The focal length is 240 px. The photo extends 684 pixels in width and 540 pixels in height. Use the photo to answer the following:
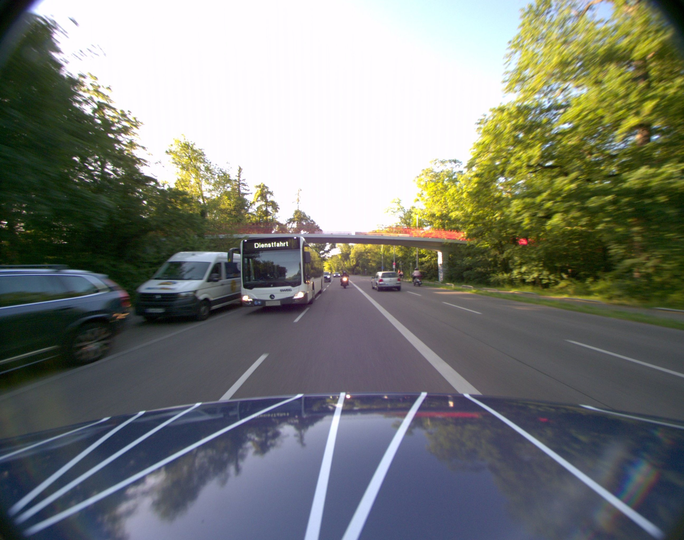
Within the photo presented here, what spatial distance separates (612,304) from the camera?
10.5 metres

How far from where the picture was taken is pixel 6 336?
132 inches

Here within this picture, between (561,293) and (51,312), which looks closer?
(51,312)

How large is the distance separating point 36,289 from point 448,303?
12181mm

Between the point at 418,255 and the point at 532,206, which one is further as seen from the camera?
the point at 418,255

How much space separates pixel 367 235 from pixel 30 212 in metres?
25.1

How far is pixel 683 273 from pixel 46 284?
1812 cm

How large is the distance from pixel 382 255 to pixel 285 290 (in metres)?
62.5

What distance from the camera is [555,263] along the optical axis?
1922 cm

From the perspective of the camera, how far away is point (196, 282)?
828cm

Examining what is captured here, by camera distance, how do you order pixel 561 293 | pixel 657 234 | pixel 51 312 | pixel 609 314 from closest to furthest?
pixel 51 312
pixel 609 314
pixel 657 234
pixel 561 293

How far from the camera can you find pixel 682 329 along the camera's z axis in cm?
573

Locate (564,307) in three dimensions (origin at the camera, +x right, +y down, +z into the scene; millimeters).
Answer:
(8202, 1286, 8901)

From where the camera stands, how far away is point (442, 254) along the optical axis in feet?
101

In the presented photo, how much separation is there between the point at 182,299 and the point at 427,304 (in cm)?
940

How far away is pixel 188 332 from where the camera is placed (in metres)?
7.26

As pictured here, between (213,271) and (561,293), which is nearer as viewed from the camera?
(213,271)

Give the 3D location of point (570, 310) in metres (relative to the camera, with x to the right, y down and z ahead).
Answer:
(7.78, 1.29, 8.23)

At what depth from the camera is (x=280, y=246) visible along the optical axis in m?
9.25

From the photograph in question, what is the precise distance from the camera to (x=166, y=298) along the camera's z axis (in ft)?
24.4

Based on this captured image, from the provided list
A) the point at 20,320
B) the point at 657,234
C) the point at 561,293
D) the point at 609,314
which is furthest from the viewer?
the point at 561,293

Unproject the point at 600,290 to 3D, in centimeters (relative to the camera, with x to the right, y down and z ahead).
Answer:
(1381, 97, 1291)

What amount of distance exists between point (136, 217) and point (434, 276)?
32.8m
